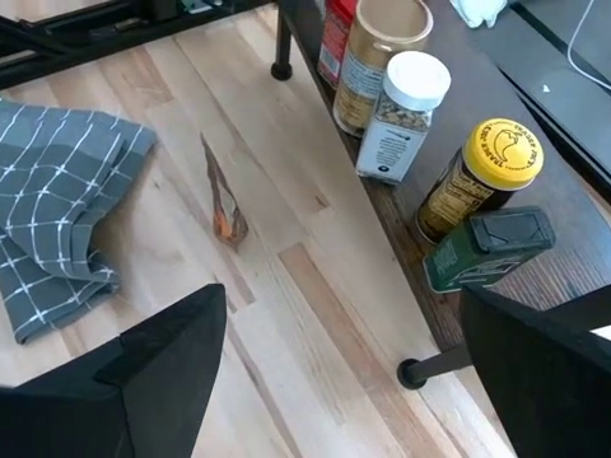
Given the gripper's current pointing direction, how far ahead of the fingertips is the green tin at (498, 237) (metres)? around 0.147m
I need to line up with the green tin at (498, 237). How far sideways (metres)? right by 0.110m
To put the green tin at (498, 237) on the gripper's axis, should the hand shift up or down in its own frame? down
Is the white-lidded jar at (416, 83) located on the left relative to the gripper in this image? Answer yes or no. no
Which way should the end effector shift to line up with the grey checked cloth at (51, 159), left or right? left
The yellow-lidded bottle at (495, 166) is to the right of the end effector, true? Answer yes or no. yes
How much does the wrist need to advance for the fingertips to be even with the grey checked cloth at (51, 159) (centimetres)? around 31.7cm
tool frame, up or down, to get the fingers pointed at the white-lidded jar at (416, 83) up
